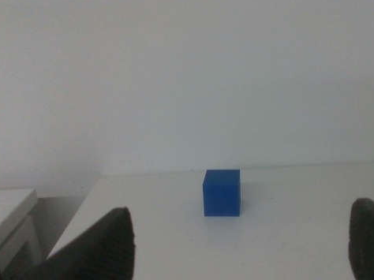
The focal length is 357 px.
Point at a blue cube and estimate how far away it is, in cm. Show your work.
Position in the image: (222, 192)
Opposite edges: (221, 170), (221, 216)
Apparent size = 216 − 170 = 46 px
Physical size ≈ 6.8 cm
Distance = focal length × physical size / apparent size = 357 × 6.8 / 46 = 52.8 cm
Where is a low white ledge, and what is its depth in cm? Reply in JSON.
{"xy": [3, 213], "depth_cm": 54.5}
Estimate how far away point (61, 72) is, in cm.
60.1
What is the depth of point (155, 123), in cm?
63.7
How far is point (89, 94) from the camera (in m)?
0.615
